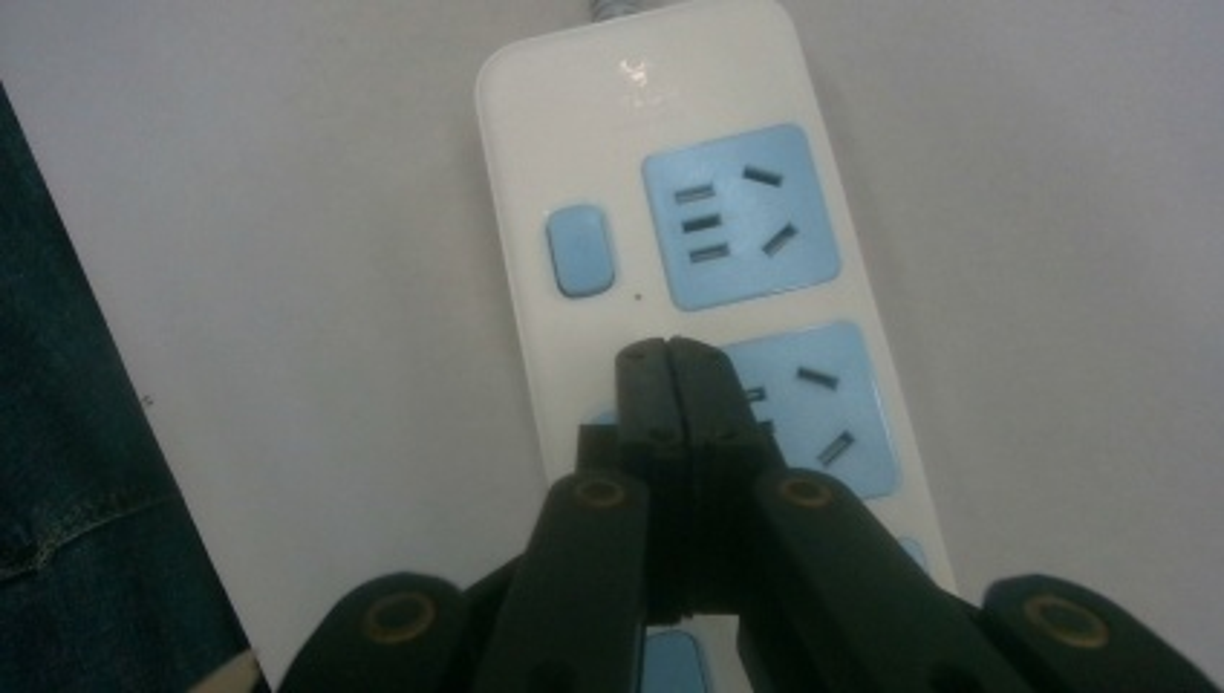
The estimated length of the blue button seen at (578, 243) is 0.02 metres.
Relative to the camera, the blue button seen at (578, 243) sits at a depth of 0.12 metres.
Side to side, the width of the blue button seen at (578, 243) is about 0.01 metres.
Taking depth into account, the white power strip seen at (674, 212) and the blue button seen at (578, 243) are 0.02 metres apart.
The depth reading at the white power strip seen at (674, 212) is 0.13 metres.
